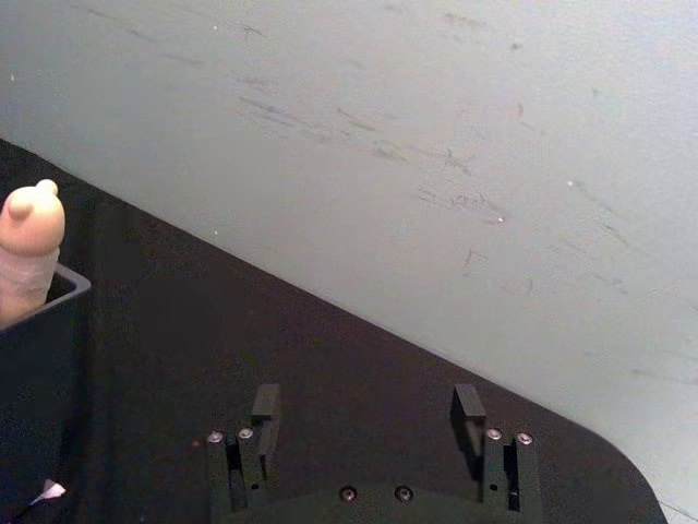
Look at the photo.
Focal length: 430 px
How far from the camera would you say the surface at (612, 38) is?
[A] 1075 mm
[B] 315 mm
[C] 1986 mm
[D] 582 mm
B
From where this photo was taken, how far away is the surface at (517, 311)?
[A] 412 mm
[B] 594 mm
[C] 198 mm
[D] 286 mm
A
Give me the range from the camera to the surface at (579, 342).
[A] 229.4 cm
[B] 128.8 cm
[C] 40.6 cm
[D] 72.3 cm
C
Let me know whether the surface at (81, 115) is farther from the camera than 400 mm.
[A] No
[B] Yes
B
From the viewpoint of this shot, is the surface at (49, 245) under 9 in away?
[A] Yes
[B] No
A
